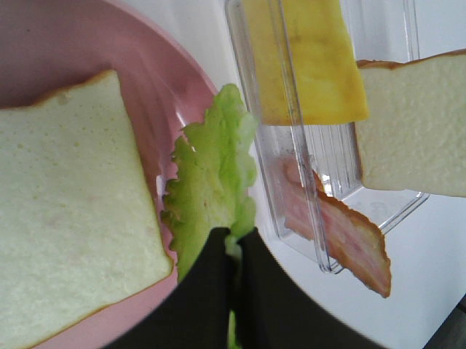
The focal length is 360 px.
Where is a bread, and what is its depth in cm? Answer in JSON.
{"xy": [72, 211], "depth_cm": 15.6}
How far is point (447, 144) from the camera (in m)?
0.251
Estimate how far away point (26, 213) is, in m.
0.146
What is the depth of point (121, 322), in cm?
19.4
